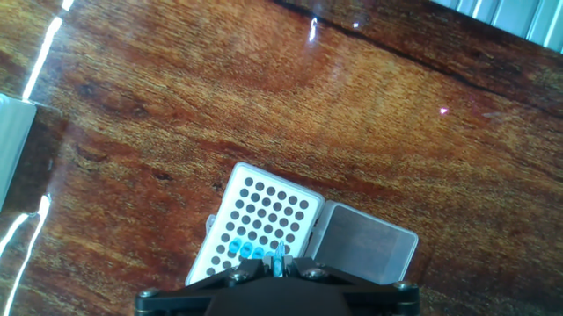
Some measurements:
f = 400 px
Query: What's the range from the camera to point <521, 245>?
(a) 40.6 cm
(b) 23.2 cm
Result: a
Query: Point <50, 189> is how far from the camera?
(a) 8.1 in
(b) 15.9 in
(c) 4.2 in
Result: b
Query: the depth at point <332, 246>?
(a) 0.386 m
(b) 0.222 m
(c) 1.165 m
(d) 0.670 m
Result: a
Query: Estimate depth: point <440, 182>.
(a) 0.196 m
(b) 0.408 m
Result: b
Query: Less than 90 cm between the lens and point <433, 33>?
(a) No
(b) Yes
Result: b
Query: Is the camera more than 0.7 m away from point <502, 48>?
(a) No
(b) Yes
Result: a
